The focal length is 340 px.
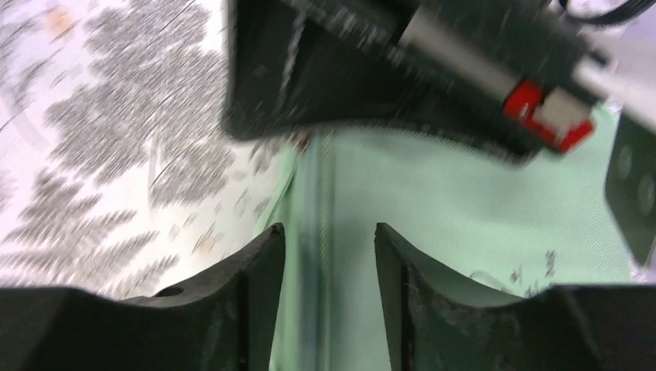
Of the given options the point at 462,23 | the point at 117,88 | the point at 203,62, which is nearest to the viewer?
the point at 462,23

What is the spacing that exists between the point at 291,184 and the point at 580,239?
206mm

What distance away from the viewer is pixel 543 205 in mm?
240

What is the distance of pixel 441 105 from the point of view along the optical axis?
99 mm

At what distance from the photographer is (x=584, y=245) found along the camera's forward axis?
9.07 inches

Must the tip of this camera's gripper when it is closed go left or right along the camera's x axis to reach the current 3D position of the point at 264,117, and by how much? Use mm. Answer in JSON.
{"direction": "left", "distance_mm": 26}

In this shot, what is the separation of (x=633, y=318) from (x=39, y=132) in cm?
25.4

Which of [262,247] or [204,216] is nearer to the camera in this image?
[262,247]

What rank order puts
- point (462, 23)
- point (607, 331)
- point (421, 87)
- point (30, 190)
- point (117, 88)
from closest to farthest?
1. point (607, 331)
2. point (462, 23)
3. point (421, 87)
4. point (30, 190)
5. point (117, 88)

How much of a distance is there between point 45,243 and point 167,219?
63 mm

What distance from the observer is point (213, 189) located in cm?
21.8

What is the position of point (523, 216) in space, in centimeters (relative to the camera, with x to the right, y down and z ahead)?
(13.7, 2.0, 23.8)

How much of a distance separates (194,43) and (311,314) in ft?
0.65

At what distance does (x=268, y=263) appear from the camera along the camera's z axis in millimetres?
110

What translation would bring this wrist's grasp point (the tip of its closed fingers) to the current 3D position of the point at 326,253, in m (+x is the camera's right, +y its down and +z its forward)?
(-0.002, 0.027, 0.085)

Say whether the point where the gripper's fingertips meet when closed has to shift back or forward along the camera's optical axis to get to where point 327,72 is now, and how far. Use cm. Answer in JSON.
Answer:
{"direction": "back", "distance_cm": 4.0}

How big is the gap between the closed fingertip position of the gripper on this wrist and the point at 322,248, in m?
0.09

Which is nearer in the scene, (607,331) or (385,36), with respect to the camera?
(607,331)

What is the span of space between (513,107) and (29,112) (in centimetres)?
24.2

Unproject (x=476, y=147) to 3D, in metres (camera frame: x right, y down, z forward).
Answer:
(0.042, -0.012, 0.097)

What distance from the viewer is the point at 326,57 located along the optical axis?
0.11m

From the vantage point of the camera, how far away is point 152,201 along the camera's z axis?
0.20 meters

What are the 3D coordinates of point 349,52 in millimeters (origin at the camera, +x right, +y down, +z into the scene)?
(6, -42, 102)

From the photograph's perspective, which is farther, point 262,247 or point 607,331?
point 262,247

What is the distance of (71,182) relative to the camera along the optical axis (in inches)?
7.51

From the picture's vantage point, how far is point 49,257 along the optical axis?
7.20 inches

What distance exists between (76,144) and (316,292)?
17.4cm
